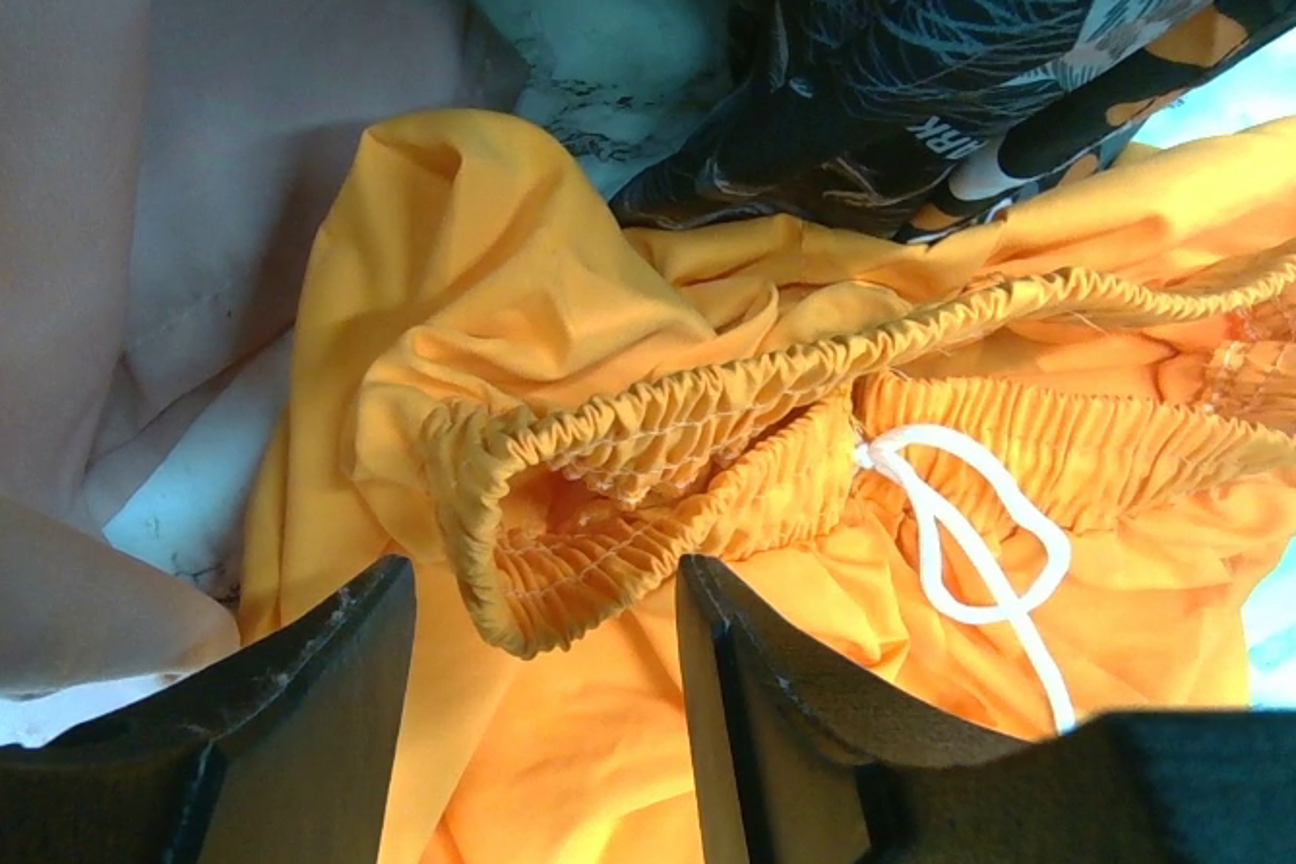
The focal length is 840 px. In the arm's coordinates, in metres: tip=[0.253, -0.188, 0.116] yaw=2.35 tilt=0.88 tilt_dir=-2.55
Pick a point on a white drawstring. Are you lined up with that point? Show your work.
White drawstring: at (876, 456)
Going straight down, the gripper lands at: (542, 566)
Offset right in the picture ~ 0.091 m
Offset up in the picture ~ 0.021 m
Picture right, in the arm's axes = (cos(yaw), sin(yaw)) = (cos(2.35), sin(2.35)) = (-0.703, 0.711)
Picture up, in the arm's axes = (-sin(yaw), cos(yaw)) = (-0.711, -0.703)
Move = offset right * picture right + offset up * picture up = 0.091 * (-0.703, 0.711) + 0.021 * (-0.711, -0.703) = (-0.079, 0.050) m
New position = tip + move = (0.253, -0.188) + (-0.079, 0.050) = (0.174, -0.138) m
Length of the move = sqrt((-0.079)**2 + 0.050**2) = 0.093 m
Lined up (within 0.02 m)? 0.093 >= 0.02, so no
